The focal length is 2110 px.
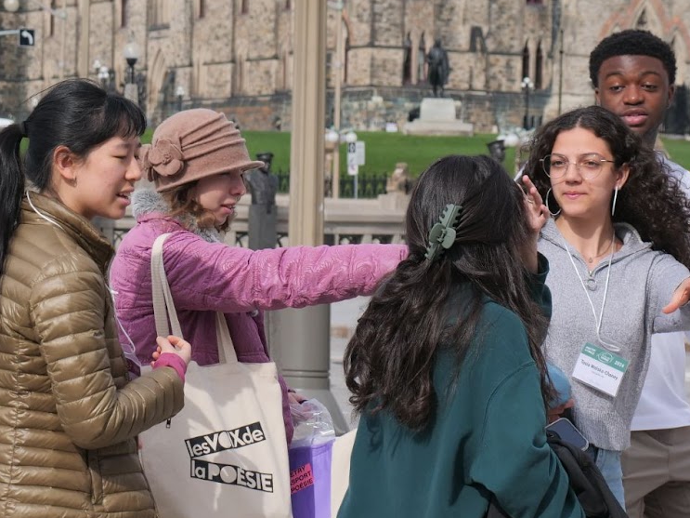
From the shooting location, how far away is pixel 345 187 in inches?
2569

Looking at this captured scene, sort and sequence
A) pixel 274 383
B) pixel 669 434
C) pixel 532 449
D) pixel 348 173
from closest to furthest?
pixel 532 449 → pixel 274 383 → pixel 669 434 → pixel 348 173

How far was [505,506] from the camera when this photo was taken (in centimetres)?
393

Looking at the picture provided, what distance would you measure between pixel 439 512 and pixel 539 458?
220 mm

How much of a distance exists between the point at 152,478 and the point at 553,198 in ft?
4.42

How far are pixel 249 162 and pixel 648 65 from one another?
1.42m

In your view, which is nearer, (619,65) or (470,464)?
(470,464)

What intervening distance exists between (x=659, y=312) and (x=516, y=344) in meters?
1.08

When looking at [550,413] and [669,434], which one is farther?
[669,434]

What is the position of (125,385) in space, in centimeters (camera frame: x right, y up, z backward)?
(-45, -26, -433)

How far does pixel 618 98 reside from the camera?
5.80 m

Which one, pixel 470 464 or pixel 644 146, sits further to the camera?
pixel 644 146

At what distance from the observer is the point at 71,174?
4493 mm

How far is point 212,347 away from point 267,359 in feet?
0.53

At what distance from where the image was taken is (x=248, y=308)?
4.78 metres

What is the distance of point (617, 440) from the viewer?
4.84m

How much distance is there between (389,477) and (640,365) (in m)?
1.09

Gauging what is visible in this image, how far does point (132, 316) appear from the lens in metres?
4.89

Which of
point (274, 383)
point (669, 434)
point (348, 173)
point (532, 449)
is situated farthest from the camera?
point (348, 173)

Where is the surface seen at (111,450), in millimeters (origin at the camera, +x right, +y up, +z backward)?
(-480, -394, -4365)

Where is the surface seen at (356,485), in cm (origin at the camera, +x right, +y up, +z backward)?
(2, -45, -420)

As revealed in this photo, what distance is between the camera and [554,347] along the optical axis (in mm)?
4940

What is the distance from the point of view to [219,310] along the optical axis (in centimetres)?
480
